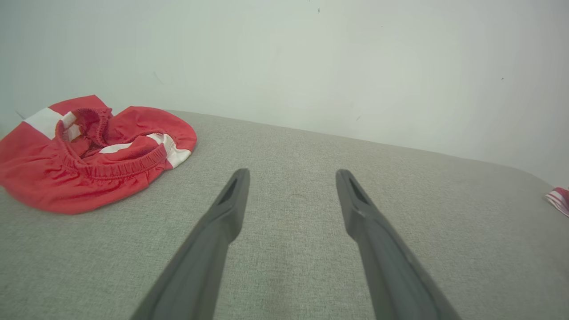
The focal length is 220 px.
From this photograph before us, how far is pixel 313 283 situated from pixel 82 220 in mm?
234

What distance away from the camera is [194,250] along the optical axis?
0.212 ft

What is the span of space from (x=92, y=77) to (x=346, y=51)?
71.4cm

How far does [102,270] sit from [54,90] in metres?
0.752

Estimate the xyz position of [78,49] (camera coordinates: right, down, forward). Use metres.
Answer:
(-0.558, -0.325, 0.538)

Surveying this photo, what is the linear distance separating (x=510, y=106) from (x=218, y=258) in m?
0.956

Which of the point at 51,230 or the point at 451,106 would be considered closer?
the point at 51,230

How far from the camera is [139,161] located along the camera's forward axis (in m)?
0.241

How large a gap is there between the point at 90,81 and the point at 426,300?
847 mm

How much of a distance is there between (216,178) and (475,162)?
0.586m

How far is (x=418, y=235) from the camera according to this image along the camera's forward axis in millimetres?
251

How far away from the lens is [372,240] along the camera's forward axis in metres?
0.070

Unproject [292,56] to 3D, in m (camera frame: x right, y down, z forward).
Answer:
(0.021, -0.302, 0.564)

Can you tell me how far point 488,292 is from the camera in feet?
0.681

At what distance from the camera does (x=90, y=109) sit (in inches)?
10.96

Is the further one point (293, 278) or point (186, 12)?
point (186, 12)

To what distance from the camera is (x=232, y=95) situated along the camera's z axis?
2.014 ft

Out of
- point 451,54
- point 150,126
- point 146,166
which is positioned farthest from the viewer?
point 451,54

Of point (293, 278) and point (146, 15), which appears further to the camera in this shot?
point (146, 15)

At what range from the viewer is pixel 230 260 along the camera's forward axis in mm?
195

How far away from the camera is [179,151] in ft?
0.963

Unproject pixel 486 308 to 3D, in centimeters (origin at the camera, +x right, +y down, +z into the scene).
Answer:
(20.0, 13.8, 19.5)

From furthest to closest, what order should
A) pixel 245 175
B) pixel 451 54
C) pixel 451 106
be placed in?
pixel 451 106
pixel 451 54
pixel 245 175
